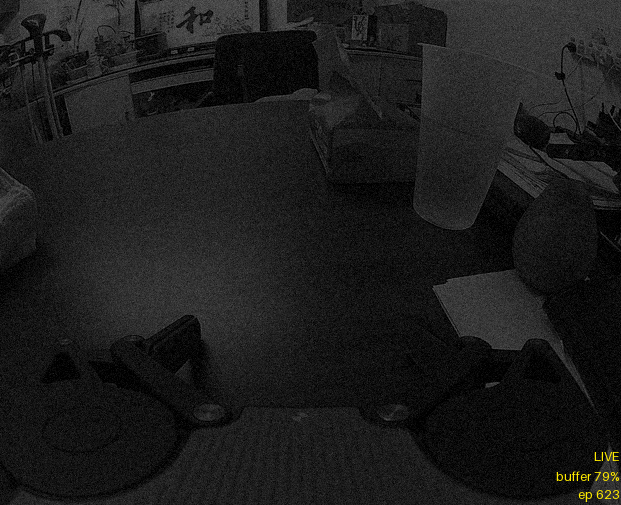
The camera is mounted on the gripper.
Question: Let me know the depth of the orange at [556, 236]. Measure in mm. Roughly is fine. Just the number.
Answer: 151

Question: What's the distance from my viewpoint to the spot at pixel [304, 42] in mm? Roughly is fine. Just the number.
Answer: 1087

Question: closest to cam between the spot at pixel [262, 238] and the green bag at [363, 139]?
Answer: spot at pixel [262, 238]

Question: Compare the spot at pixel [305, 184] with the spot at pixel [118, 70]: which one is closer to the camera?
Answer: spot at pixel [305, 184]

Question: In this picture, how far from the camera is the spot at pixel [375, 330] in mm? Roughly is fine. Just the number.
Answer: 159

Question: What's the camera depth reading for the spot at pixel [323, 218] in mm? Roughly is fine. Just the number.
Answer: 238

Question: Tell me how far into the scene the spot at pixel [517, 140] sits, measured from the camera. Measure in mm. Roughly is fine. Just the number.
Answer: 320

